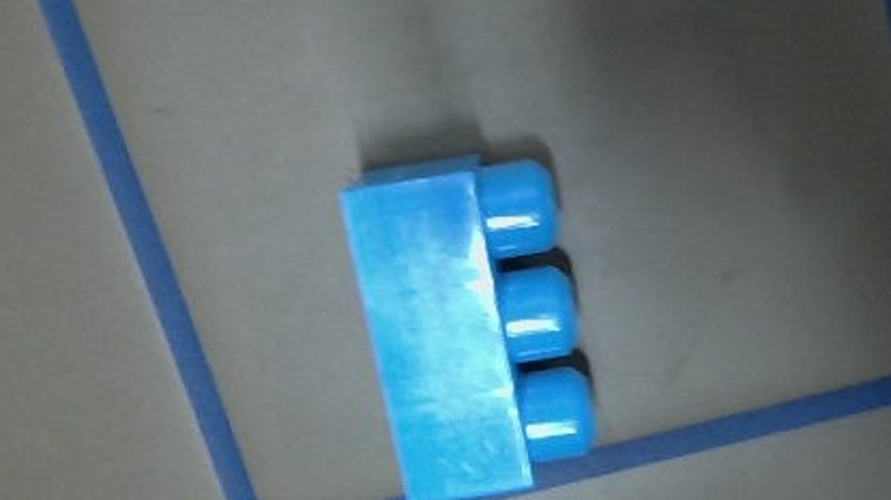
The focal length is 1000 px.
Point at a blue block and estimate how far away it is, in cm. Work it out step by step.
Location: (456, 320)
Endpoints: (372, 344), (574, 306)
Span in the image = √((574 − 372)² + (344 − 306)²) = 206 px
Physical span ≈ 5.8 cm
Distance from the camera = focal length × physical span ÷ span in the image = 1000 × 5.8 ÷ 206 = 28.2 cm
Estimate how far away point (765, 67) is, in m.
0.30
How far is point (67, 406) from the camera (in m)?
0.32
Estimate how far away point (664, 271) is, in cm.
31.0
